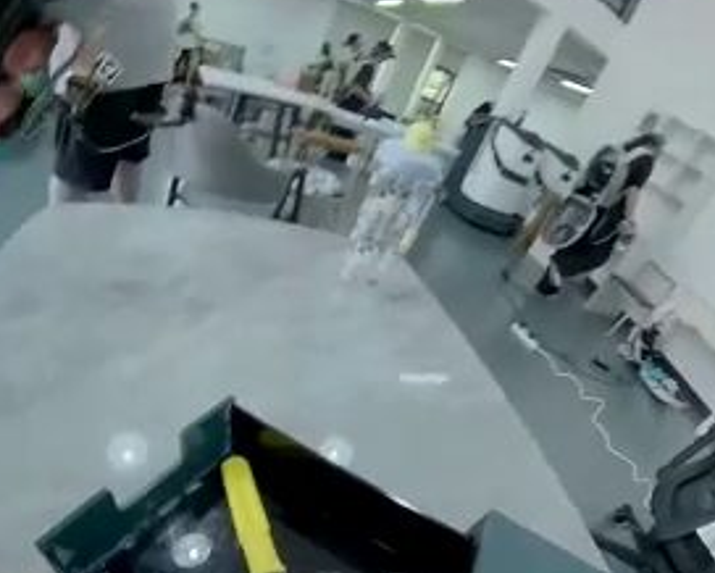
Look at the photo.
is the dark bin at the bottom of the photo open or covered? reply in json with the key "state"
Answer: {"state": "open"}
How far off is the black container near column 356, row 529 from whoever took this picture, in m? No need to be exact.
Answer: 0.2 m
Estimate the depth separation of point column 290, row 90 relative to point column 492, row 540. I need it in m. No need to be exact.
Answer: 2.1 m
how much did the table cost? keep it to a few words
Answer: can't tell from the photo
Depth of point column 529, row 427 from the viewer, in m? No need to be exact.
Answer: 1.8 m
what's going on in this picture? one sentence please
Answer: a tilted, slightly blurry view across a pale tabletop in a busy indoor workspace, with a dark open bin holding something yellow up close and several people in the background.
